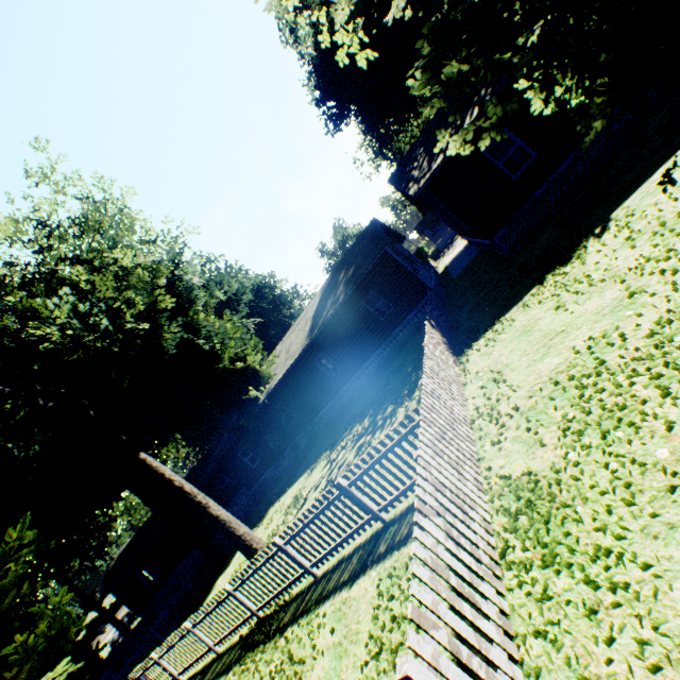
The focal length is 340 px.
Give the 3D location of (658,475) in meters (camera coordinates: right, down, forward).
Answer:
(3.01, 1.28, 3.21)

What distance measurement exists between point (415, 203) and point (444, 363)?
16760mm

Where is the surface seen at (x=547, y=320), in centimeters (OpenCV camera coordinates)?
(444, -42, 727)

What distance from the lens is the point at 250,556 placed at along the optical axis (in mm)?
13922

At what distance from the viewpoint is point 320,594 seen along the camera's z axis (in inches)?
283

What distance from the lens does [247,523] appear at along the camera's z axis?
76.0 feet

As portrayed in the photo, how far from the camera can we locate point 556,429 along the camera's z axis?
4.77 m

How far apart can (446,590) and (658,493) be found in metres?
2.12

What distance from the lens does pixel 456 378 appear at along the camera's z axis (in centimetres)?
855

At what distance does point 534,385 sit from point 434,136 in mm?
12989

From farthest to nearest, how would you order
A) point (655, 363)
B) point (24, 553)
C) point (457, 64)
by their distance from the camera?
point (24, 553) > point (655, 363) > point (457, 64)

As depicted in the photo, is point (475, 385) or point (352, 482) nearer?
point (352, 482)

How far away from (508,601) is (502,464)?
6.46 ft

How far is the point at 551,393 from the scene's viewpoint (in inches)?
213

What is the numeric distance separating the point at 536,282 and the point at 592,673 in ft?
28.7

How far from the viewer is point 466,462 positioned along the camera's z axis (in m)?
5.34

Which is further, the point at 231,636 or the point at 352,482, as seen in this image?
the point at 231,636

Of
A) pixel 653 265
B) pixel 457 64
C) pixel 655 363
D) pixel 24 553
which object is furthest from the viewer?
pixel 24 553

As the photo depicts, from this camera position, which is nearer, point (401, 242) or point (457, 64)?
point (457, 64)

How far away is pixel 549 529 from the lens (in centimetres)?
376

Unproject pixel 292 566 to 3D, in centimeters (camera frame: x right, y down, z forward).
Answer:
(-113, 544, 815)

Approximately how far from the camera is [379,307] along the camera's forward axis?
29.7 metres

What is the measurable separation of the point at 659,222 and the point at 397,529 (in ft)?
24.1
